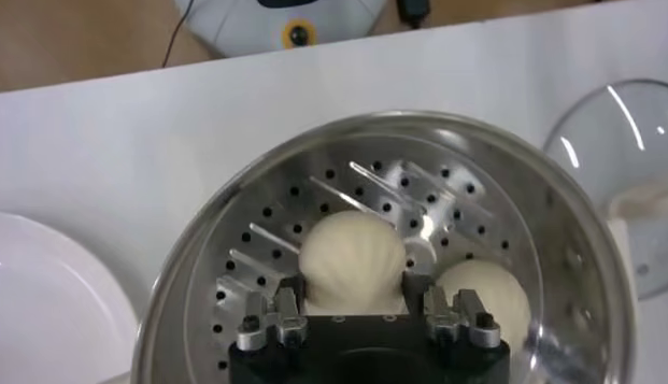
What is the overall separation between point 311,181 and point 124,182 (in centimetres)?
24.4

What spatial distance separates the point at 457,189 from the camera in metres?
0.271

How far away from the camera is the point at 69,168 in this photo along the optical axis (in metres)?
0.372

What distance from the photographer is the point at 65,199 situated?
0.373m

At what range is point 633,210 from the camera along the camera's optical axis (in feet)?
1.368

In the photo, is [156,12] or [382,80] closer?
[382,80]

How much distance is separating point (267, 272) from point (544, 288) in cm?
21.9

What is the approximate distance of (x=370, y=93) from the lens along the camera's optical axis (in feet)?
1.364

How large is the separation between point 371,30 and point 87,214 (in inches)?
33.26

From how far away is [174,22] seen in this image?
1069 mm

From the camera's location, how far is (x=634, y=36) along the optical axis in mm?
464

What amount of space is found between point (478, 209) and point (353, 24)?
796 mm

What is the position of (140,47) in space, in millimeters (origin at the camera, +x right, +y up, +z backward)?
(-575, 427, -1063)

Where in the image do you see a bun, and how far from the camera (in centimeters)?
(352, 259), 22.4 centimeters

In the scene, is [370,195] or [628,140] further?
[628,140]

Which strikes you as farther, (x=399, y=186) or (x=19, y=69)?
(x=19, y=69)

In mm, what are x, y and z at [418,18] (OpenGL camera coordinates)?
(273, 555, -1142)

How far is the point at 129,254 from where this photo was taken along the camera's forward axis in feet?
1.264
